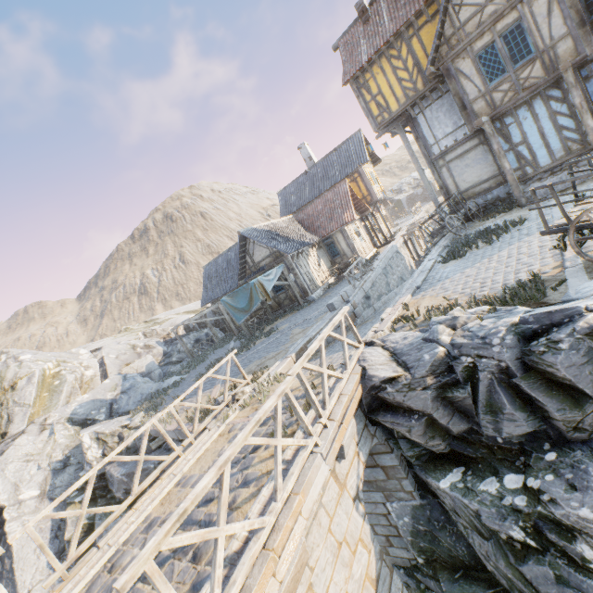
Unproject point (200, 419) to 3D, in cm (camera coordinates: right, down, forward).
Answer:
(-311, 398, 961)

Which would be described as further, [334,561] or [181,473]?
[181,473]

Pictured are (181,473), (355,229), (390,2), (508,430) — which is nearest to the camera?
(508,430)

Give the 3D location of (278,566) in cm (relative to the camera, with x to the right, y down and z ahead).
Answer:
(-21, 310, 341)

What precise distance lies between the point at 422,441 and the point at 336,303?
7658 mm

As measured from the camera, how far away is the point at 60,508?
13.6m

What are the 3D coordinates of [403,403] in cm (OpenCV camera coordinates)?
(210, 210, 582)

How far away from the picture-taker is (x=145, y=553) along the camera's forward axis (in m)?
2.56

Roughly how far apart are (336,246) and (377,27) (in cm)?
1261

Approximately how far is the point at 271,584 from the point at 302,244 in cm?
1860

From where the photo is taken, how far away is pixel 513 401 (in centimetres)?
511

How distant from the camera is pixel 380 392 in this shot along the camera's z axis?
19.9 feet

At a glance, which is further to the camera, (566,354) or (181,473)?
(181,473)

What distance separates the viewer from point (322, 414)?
506 cm

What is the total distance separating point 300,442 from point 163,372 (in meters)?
21.4

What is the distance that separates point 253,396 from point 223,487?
211 inches

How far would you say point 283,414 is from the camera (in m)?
6.57

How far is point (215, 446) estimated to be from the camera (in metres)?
6.91

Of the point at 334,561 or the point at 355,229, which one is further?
the point at 355,229

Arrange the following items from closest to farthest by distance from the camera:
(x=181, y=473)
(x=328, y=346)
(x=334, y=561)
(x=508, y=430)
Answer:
1. (x=334, y=561)
2. (x=508, y=430)
3. (x=181, y=473)
4. (x=328, y=346)

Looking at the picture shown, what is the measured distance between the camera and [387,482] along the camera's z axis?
7223mm

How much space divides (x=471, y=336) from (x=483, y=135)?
14.0m

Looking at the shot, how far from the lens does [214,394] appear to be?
37.1 feet
